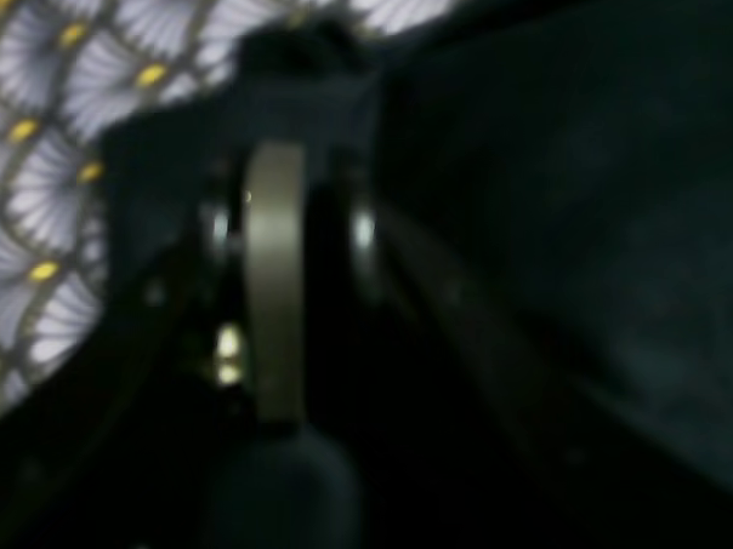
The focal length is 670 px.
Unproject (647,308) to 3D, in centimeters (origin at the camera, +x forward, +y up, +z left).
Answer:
(12.1, -0.6, -4.8)

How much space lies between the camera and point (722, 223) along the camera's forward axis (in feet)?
0.394

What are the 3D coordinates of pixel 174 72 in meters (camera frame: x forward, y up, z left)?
(0.155, 0.049, 0.047)

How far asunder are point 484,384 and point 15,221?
141mm

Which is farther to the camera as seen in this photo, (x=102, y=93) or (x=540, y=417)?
(x=102, y=93)

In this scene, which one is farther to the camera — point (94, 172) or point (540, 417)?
point (94, 172)

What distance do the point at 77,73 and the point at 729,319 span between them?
0.503 feet

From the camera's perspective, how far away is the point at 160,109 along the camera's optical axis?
0.139 metres

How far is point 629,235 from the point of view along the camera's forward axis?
0.398 feet

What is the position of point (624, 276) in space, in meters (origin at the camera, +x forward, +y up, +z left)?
(0.121, 0.000, -0.045)

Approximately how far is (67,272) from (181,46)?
0.203 ft

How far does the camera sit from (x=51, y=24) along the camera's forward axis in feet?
0.538

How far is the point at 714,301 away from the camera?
4.71 inches

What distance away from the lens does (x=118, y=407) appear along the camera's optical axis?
6.4cm

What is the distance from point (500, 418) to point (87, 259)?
0.124m

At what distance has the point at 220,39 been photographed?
0.153 meters

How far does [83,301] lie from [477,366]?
11.7cm

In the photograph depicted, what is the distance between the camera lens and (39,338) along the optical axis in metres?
0.158

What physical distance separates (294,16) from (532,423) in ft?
0.384

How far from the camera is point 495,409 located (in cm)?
6.5
